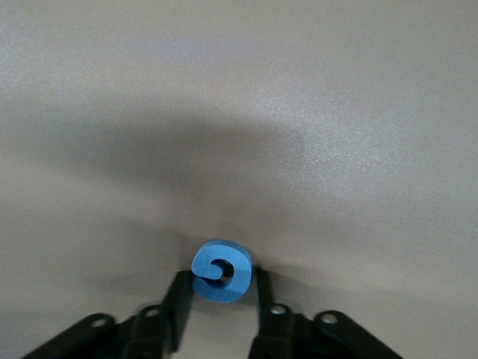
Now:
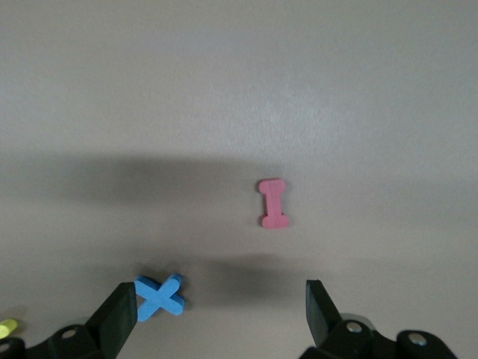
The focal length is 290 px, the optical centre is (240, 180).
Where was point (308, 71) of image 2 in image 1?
[363, 258]
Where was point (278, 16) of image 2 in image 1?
[341, 188]
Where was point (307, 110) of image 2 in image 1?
[351, 301]
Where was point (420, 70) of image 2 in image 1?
out of view
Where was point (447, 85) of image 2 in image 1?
out of view
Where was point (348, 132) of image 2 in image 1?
[396, 335]
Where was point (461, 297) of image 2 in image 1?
out of view
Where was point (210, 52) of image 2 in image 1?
[249, 216]
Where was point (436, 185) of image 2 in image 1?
out of view
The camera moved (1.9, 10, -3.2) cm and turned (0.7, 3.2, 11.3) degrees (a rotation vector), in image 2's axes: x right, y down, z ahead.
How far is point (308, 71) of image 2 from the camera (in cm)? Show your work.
In image 1: (363, 258)
Lens distortion: small
Corrected for the turn = (363, 258) rotated by (-0.7, -3.2, -11.3) degrees = (358, 236)
Parallax in y = 236 - 71 = 165 px
Pixels from centre = 236 - 180 = 56 px
Depth = (focal length · move down - pixels from centre · move ahead) / parallax = (290 · 10 - 56 · (-3.2)) / 165 = (2900 - (-179.2)) / 165 = 3079.2 / 165 = 18.7 cm
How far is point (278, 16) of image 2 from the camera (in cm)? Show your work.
In image 1: (341, 188)
Lens distortion: small
Corrected for the turn = (341, 188) rotated by (-0.7, -3.2, -11.3) degrees = (323, 173)
Parallax in y = 173 - 16 = 157 px
Pixels from centre = 173 - 180 = -7 px
Depth = (focal length · move down - pixels from centre · move ahead) / parallax = (290 · 10 - (-7) · (-3.2)) / 157 = (2900 - 22.4) / 157 = 2877.6 / 157 = 18.3 cm
